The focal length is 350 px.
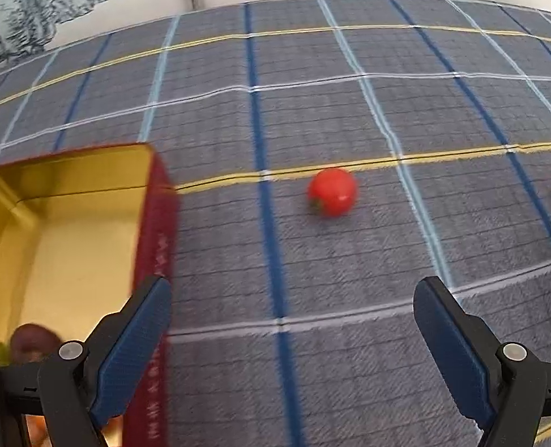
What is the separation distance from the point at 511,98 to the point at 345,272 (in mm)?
261

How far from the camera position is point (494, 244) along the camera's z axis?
205 millimetres

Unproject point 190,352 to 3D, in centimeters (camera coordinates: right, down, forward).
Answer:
(-5.0, 7.6, 19.1)

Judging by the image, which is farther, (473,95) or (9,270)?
(473,95)

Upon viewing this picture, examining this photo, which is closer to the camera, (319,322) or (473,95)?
(319,322)

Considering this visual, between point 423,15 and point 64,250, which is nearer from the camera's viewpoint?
point 64,250

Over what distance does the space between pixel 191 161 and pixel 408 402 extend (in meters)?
0.227

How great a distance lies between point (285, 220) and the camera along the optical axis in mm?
231

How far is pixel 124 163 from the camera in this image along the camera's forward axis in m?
0.228

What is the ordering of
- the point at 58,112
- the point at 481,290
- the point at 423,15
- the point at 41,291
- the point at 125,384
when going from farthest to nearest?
the point at 423,15 → the point at 58,112 → the point at 41,291 → the point at 481,290 → the point at 125,384

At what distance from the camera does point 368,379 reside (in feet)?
0.571

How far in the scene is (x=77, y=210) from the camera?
24.8 centimetres

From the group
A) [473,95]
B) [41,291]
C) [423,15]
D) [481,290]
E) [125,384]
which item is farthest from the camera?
[423,15]

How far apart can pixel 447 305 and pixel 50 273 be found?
25.7cm

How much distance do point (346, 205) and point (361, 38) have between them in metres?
0.244

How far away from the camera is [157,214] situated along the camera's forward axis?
0.201 m

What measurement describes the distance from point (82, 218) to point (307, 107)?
0.687 ft

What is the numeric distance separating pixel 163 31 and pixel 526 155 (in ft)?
1.473

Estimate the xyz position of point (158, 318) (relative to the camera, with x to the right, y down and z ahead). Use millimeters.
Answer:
(-35, 29, 99)

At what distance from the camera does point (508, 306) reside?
182 millimetres

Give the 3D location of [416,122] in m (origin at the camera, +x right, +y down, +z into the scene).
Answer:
(0.120, -0.084, 0.270)

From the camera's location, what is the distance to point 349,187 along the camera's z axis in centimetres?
21.4

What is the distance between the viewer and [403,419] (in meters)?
0.159
